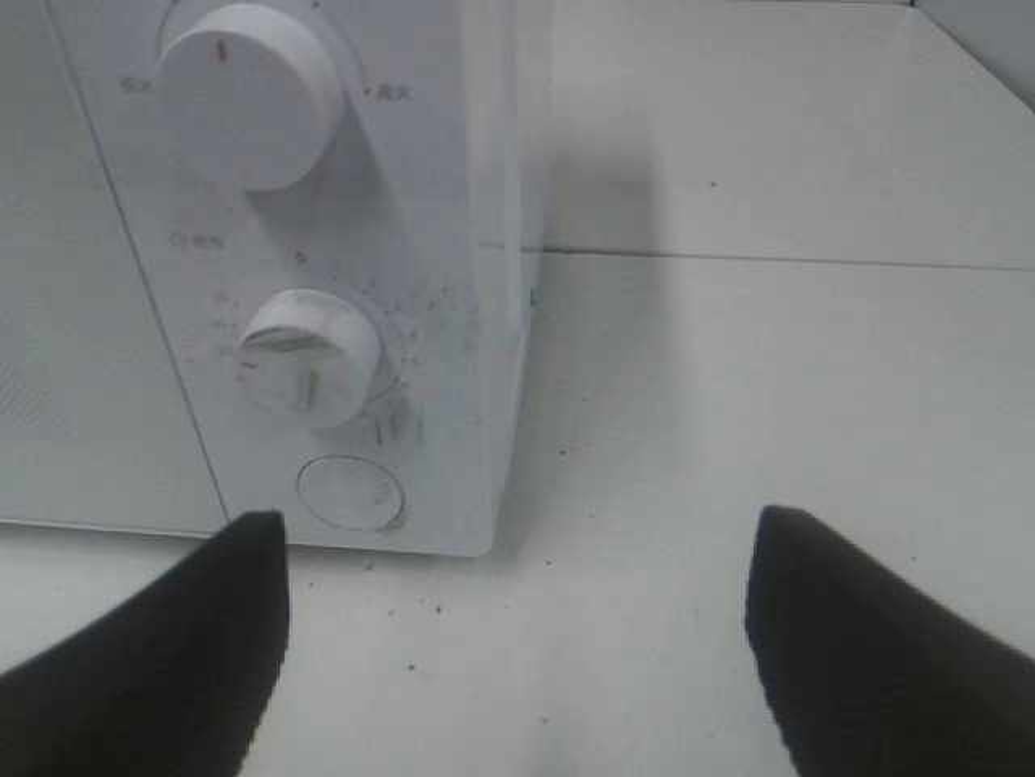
From the middle of the image, which direction, left or right, should a sideways sweep go so that it meets the button located at (350, 492) on its way to the border?
[A] right
[B] left
B
A rangefinder aimed at the button located at (350, 492) accidentally measured the knob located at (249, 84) instead. Is the resulting reading for the button located at (350, 492) too low or too high?
[A] too low
[B] too high
A
For the button located at (350, 492) and the knob to be equally far from the camera by moving only the knob, should the knob go away from the camera or toward the camera?
[A] away from the camera
[B] toward the camera
A
To centre the knob in the shot, which way should the camera pan, left or right?
[A] left
[B] right
A
If you crop this photo from the top edge downward, is the knob the last of the two to be cut away, compared with the button located at (350, 492)?
[A] yes
[B] no
B
